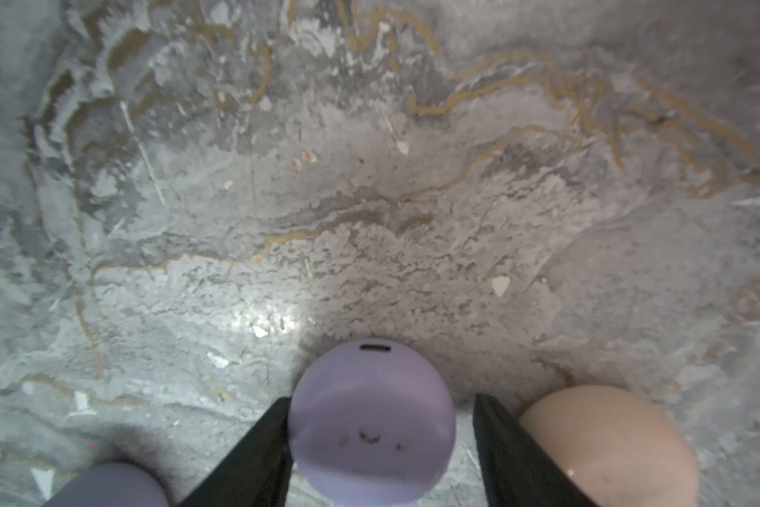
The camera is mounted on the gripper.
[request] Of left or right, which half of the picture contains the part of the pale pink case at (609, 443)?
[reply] right
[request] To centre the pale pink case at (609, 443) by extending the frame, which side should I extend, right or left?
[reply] right
